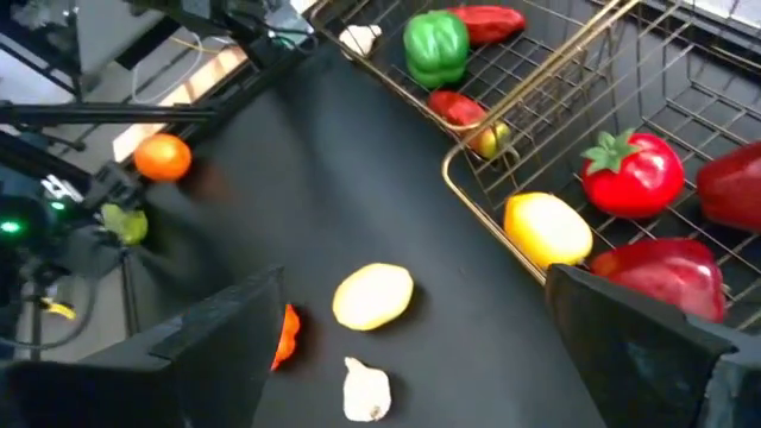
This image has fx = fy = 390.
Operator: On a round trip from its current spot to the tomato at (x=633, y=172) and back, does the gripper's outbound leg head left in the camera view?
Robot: no
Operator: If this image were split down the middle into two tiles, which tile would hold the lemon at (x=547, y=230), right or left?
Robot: right
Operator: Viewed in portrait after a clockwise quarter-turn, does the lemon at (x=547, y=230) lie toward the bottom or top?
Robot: bottom
